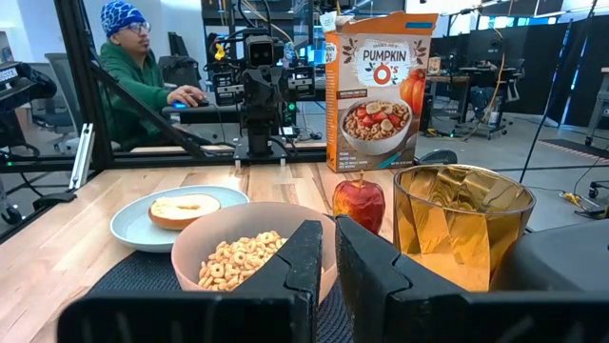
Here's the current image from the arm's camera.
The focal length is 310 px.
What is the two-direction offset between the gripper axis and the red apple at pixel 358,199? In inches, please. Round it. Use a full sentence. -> Aligning the claw with the red apple at pixel 358,199 in gripper coordinates takes 2 inches to the right and 4 inches down.
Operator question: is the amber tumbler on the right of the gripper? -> Yes
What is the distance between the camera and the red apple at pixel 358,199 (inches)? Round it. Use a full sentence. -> From where the picture was taken, the red apple at pixel 358,199 is about 15 inches away.
